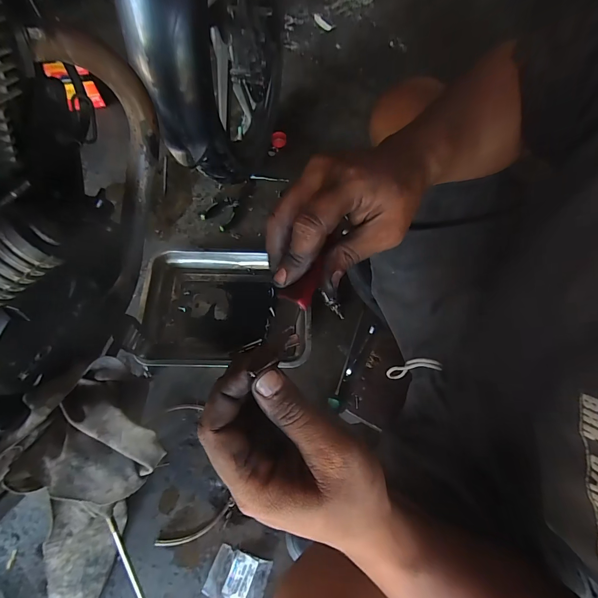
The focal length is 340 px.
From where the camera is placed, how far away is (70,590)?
1.710 ft

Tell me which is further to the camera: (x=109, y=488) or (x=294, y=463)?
(x=109, y=488)

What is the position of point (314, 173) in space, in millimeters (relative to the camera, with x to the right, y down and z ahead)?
(10, -82, 222)

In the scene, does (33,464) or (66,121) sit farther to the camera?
(66,121)

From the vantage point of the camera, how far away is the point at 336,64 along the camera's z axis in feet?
3.695

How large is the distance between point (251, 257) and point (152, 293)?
229 mm

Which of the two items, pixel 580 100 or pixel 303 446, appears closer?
pixel 303 446

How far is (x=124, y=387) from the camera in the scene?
1.244ft

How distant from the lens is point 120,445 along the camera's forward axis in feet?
1.079

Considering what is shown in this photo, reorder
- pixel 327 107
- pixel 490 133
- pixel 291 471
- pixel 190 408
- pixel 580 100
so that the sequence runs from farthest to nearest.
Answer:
pixel 327 107 → pixel 190 408 → pixel 490 133 → pixel 580 100 → pixel 291 471

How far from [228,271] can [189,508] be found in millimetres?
459

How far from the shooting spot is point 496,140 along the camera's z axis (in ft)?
1.010

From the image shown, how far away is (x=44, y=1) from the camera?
113.8cm

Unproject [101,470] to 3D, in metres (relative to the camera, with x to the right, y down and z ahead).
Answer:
(-0.190, 0.165, 0.326)

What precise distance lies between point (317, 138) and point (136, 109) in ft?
2.189

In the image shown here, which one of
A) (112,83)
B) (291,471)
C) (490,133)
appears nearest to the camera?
(291,471)

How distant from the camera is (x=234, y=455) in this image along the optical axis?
17.1cm

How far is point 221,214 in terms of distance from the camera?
824mm

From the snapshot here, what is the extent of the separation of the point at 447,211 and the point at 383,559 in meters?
0.349

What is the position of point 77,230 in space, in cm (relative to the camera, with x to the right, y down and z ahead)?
(-21.3, -6.6, 32.6)

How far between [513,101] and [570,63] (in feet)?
0.142

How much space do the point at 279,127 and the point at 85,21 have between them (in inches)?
37.71

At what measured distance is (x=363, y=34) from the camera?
3.916ft
